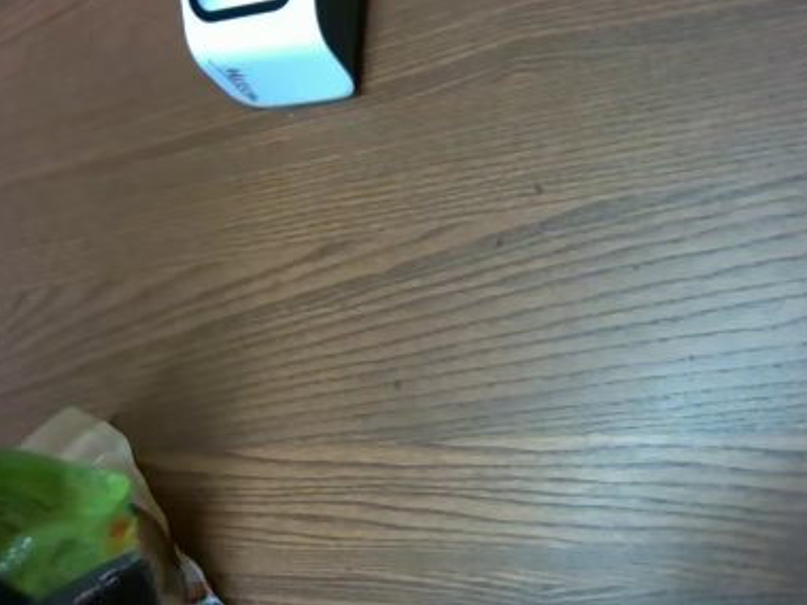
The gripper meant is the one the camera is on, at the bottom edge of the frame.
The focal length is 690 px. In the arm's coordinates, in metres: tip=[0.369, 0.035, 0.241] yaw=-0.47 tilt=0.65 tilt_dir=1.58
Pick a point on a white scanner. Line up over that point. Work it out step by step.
White scanner: at (272, 11)
Going straight down, the gripper lands at: (664, 479)
Offset right in the image ~ -0.193 m
Offset up in the image ~ 0.246 m
Image right, in the arm's axes = (cos(yaw), sin(yaw)) = (cos(-0.47), sin(-0.47)) = (0.892, -0.453)
Image up, in the arm's axes = (-sin(yaw), cos(yaw)) = (0.453, 0.892)
Move = offset right * image right + offset up * image up = -0.193 * (0.892, -0.453) + 0.246 * (0.453, 0.892) = (-0.061, 0.307) m
Goal = tip + move = (0.369, 0.035) + (-0.061, 0.307) = (0.308, 0.342) m
Length of the move = sqrt((-0.061)**2 + 0.307**2) = 0.313 m
Lined up before the move (within 0.02 m)? 0.313 >= 0.02, so no
